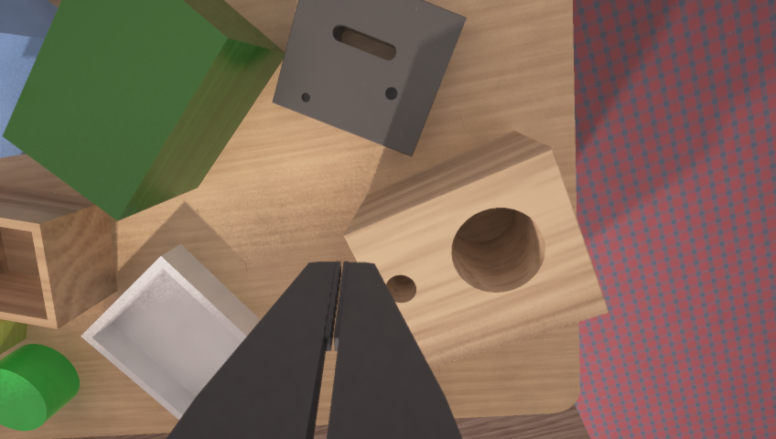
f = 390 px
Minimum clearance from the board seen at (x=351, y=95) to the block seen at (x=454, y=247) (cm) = 1.1
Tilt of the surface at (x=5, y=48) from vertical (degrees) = 0
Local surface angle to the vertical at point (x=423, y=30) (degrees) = 90
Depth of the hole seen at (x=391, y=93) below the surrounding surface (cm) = 0.6
